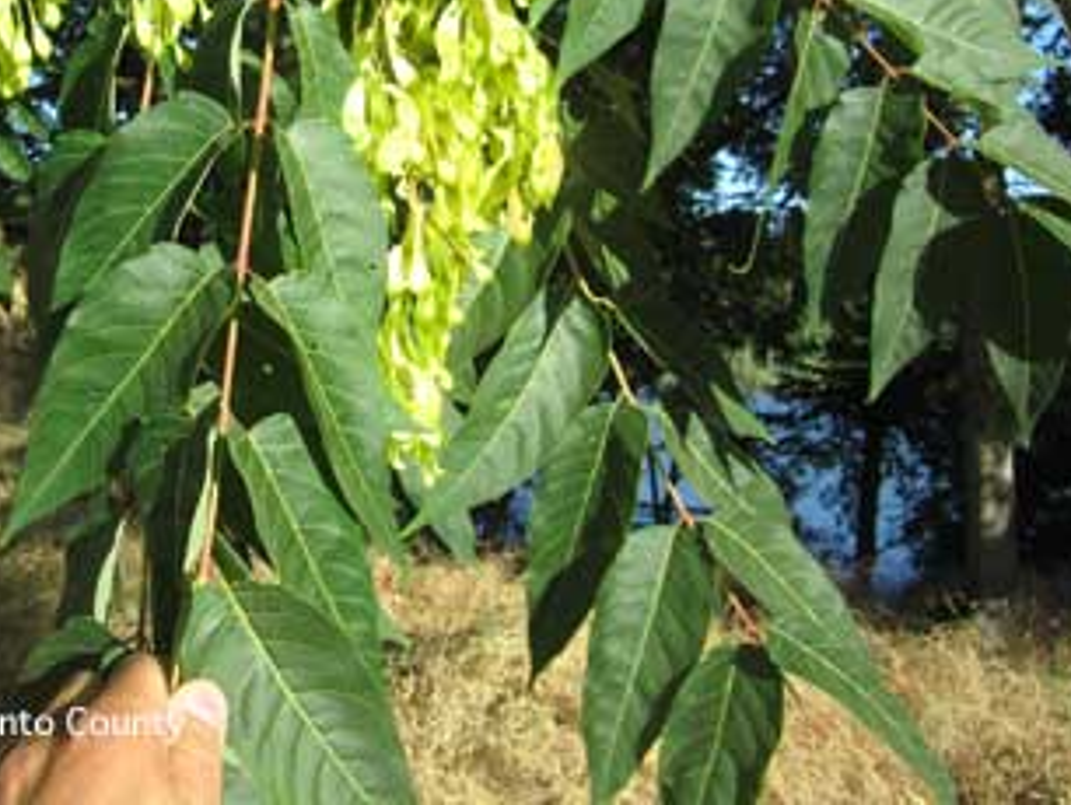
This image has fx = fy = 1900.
1. Sanity check: how long is the green leaflet at pixel (117, 369) really?
12.4 cm
2. narrower than 10 cm, the green leaflet at pixel (117, 369)?
yes
3. In this picture, how far from the camera is the leaf stem at pixel (253, 176)?
74.3 cm
